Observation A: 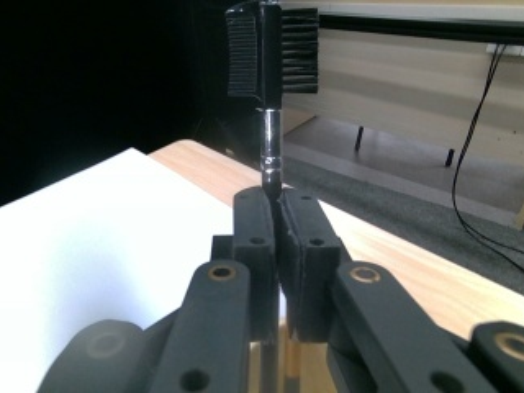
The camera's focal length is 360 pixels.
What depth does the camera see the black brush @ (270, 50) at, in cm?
8cm
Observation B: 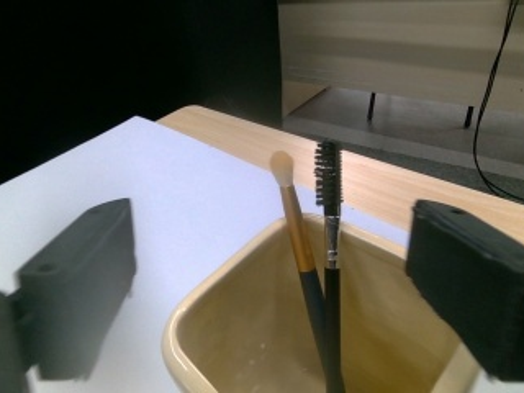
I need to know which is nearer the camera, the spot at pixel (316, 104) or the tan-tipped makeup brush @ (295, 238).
The tan-tipped makeup brush @ (295, 238)
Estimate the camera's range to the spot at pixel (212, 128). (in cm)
52cm
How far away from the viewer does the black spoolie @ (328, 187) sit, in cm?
14cm
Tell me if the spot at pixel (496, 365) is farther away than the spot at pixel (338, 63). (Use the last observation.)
No
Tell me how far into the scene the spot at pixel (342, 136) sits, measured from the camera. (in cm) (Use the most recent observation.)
170cm
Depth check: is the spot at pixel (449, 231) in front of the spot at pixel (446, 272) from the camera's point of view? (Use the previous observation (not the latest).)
No
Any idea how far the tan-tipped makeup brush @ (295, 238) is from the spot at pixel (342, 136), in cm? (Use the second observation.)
163cm
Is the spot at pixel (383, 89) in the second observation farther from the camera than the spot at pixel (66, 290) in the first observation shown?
Yes
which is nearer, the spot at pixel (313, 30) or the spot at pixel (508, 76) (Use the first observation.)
The spot at pixel (313, 30)
